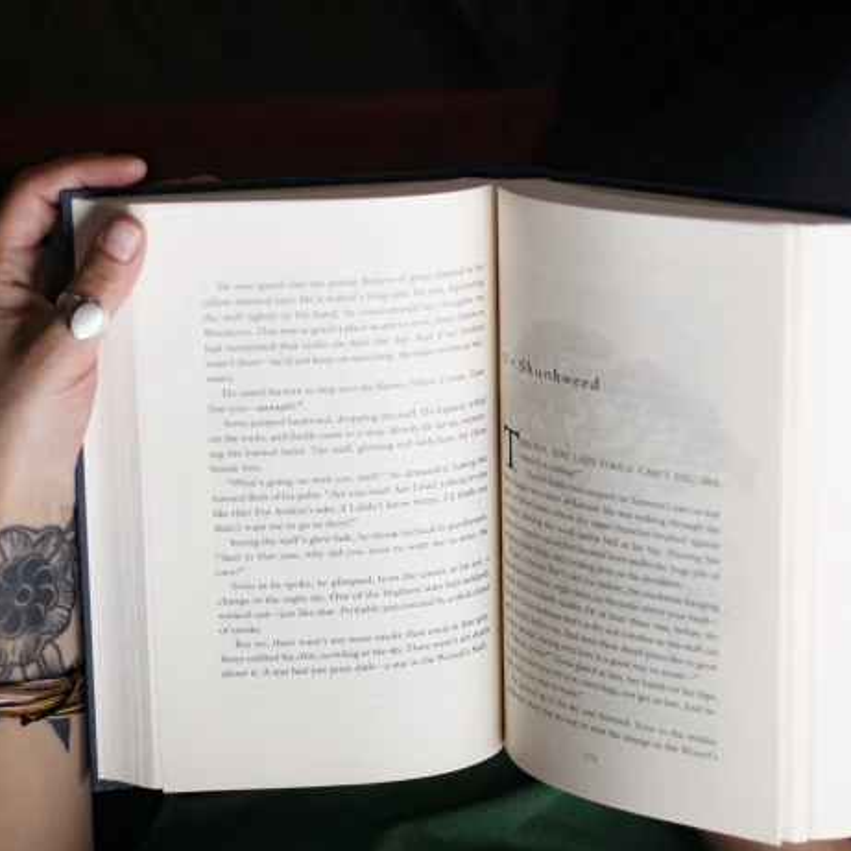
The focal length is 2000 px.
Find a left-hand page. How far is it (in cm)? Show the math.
Location: (303, 486)
Endpoints: (303, 785), (309, 192)
Size in the image = sqrt((309 - 303)**2 + (785 - 192)**2) = 593 px
Actual size ~ 22.6 cm
Distance = focal length * actual size / size in the image = 2000 * 22.6 / 593 = 76.2 cm
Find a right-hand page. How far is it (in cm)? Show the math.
Location: (643, 503)
Endpoints: (621, 198), (665, 818)
Size in the image = sqrt((665 - 621)**2 + (818 - 198)**2) = 622 px
Actual size ~ 22.8 cm
Distance = focal length * actual size / size in the image = 2000 * 22.8 / 622 = 73.3 cm
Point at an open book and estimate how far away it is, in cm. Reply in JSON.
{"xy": [497, 495], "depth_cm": 77.9}
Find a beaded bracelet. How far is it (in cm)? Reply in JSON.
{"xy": [13, 695], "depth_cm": 81.2}
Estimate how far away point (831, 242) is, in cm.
68.2
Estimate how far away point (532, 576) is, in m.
0.767
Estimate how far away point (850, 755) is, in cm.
74.5
